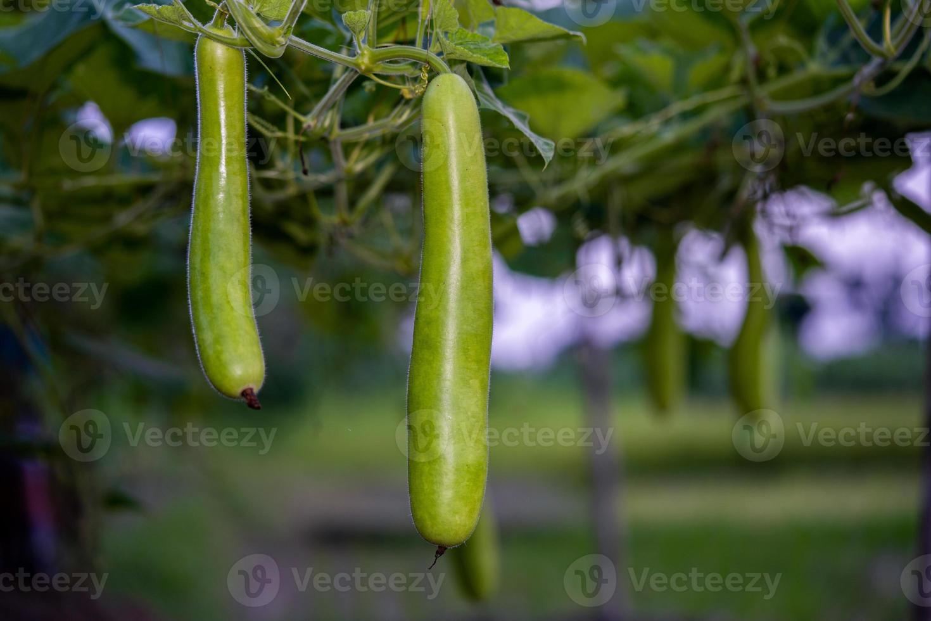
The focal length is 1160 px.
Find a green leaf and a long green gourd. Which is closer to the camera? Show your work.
Green leaf: pixel (562, 101), depth ≈ 132.0 cm
Long green gourd: pixel (451, 323), depth ≈ 85.3 cm
Comparison: 85.3 < 132.0
Answer: long green gourd
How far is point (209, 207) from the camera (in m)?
0.85
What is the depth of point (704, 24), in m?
1.35
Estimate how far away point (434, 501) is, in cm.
83.2
